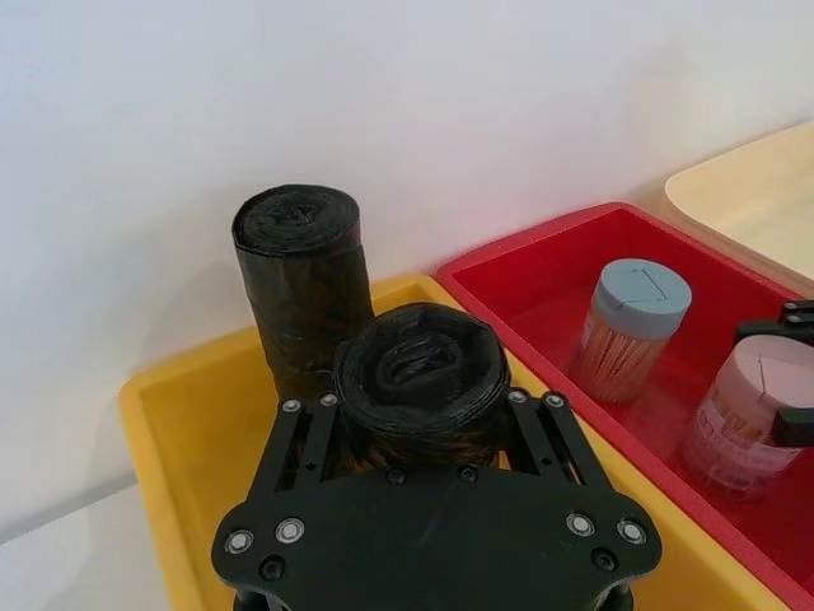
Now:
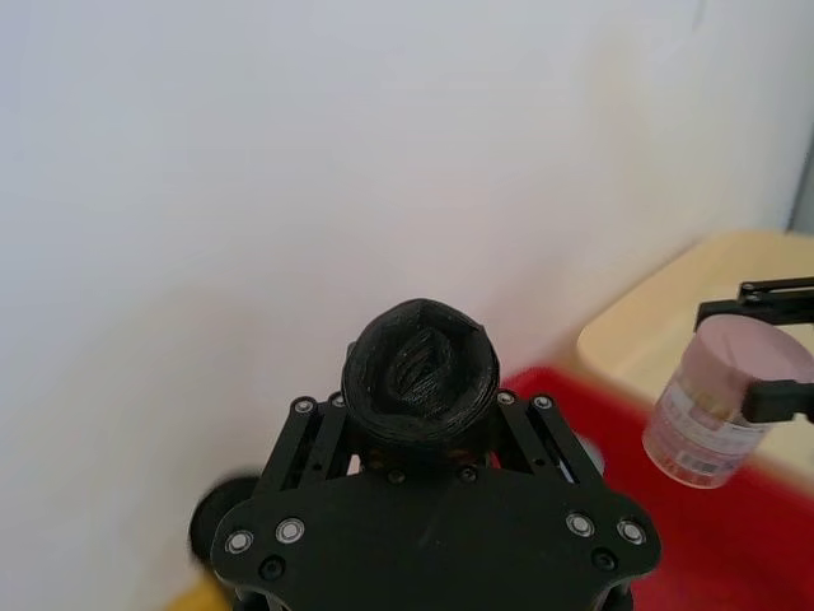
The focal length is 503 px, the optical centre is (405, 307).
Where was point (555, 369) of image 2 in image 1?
[637, 207]
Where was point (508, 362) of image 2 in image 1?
[589, 191]
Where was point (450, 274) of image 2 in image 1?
[565, 46]
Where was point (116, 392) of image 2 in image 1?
[177, 33]
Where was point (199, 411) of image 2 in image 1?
[266, 106]
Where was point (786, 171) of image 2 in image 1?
out of view
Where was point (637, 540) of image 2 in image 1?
on the gripper
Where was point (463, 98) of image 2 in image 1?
out of view
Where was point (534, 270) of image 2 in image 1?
[648, 84]
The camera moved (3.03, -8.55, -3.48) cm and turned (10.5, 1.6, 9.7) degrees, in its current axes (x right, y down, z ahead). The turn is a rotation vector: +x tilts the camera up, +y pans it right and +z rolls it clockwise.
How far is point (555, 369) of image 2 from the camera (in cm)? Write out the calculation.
Same point in image 1: (637, 207)
Lens distortion: small
With the camera's turn undone = (637, 207) rotated by (-10.5, -1.6, -9.7) degrees = (603, 266)
Parallax in y = 266 - 369 = -103 px
Pixels from centre = 266 - 307 = -41 px
Depth = (focal length × move down - pixels from centre × move ahead) / parallax = (503 × (-8.55) - (-41) × (-3.48)) / (-103) = (-4300.65 - 142.68) / (-103) = -4443.33 / (-103) = 43.1 cm
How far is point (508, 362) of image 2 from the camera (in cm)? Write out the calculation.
Same point in image 1: (589, 191)
Lens distortion: small
With the camera's turn undone = (589, 191) rotated by (-10.5, -1.6, -9.7) degrees = (554, 259)
Parallax in y = 259 - 362 = -103 px
Pixels from centre = 259 - 307 = -48 px
Depth = (focal length × move down - pixels from centre × move ahead) / parallax = (503 × (-8.55) - (-48) × (-3.48)) / (-103) = (-4300.65 - 167.04) / (-103) = -4467.69 / (-103) = 43.4 cm
